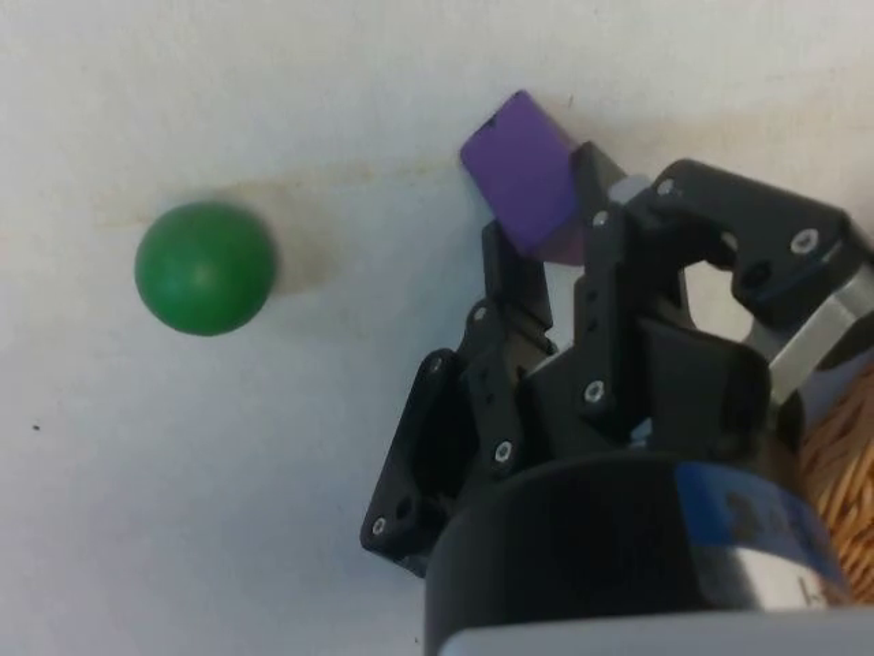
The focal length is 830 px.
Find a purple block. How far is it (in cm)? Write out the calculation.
Location: (516, 156)
Opposite edges: (494, 211), (570, 165)
Size in pixels = √((570 − 494)² + (211 − 165)²) = 89 px
Real size ≈ 2.7 cm
Depth = focal length × real size ÷ size in pixels = 830 × 2.7 ÷ 89 = 25.2 cm
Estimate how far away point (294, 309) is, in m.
0.304
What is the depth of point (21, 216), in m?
0.290
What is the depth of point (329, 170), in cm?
27.1
